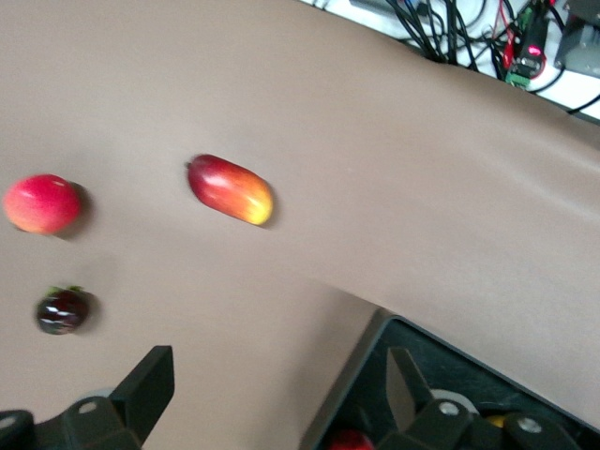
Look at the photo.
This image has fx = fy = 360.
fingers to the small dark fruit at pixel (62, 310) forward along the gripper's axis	29 centimetres.
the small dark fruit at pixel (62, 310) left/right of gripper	Left.
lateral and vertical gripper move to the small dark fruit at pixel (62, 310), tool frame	30 centimetres to the left, then 7 centimetres down.
